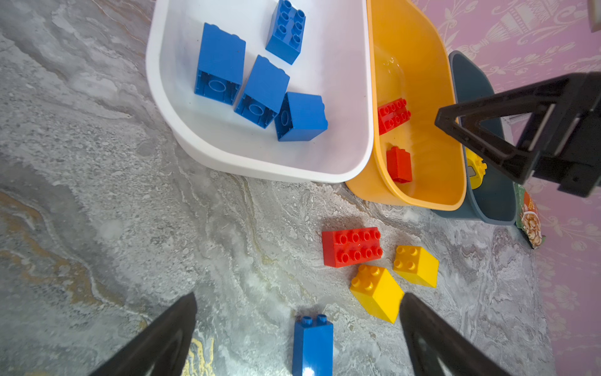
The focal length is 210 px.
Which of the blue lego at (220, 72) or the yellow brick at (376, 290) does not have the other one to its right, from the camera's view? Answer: the yellow brick
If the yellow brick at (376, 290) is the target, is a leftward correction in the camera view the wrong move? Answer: yes
